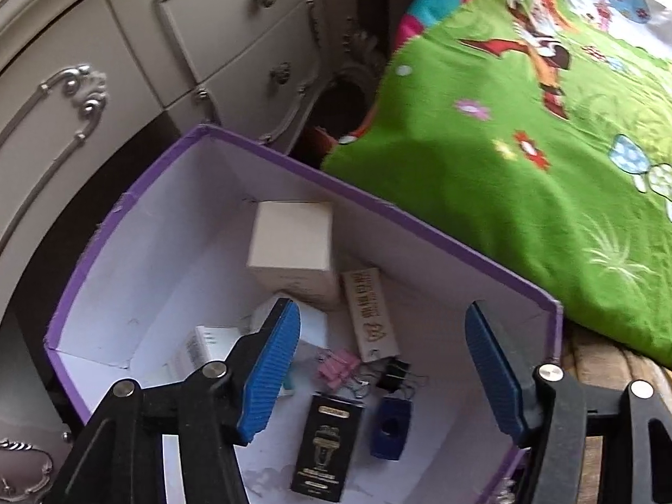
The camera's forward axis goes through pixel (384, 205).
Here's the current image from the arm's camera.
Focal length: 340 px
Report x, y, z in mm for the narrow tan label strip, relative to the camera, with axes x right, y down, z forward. (-6, 80, 266)
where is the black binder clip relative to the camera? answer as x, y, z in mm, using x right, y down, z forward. (11, 125, 244)
